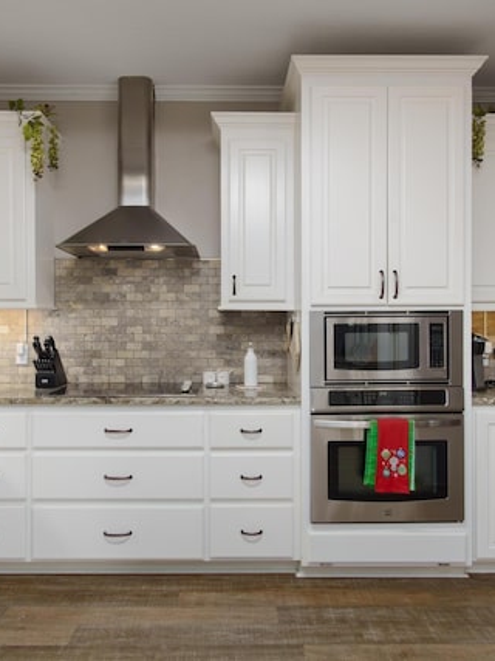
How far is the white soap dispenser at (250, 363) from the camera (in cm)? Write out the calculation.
Endpoints: (250, 343), (250, 388)
True size ≈ 25.5 cm
Size in the image = 388 - 343 = 45 px
Focal length ≈ 620 px
Depth = focal length × true size / size in the image = 620 × 25.5 / 45 = 351.3 cm
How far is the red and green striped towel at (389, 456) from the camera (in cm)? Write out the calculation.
Endpoints: (388, 416), (388, 495)
True size ≈ 37.2 cm
Size in the image = 495 - 416 = 79 px
Depth = focal length × true size / size in the image = 620 × 37.2 / 79 = 291.9 cm
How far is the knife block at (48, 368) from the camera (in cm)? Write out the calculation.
Endpoints: (50, 352), (50, 390)
True size ≈ 21.1 cm
Size in the image = 390 - 352 = 38 px
Depth = focal length × true size / size in the image = 620 × 21.1 / 38 = 344.3 cm
